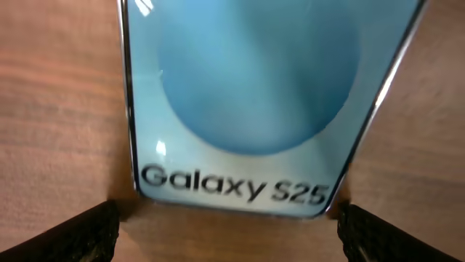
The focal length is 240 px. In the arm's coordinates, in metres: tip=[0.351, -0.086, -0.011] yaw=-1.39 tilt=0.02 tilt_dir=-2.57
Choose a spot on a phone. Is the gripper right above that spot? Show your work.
Phone: at (246, 94)
Spot straight below the gripper: (230, 214)
Offset right in the picture ≈ 0.004 m
Offset up in the picture ≈ 0.051 m
Picture right, in the arm's axes = (cos(yaw), sin(yaw)) = (cos(-1.39), sin(-1.39)) = (0.180, -0.984)
Picture up, in the arm's axes = (-sin(yaw), cos(yaw)) = (0.984, 0.180)
Move = offset right * picture right + offset up * picture up = 0.004 * (0.180, -0.984) + 0.051 * (0.984, 0.180) = (0.051, 0.005) m
Goal = tip + move = (0.351, -0.086) + (0.051, 0.005) = (0.402, -0.081) m
Length of the move = sqrt(0.051^2 + 0.005^2) = 0.051 m
Lined up (within 0.02 m)? 0.051 >= 0.02, so no
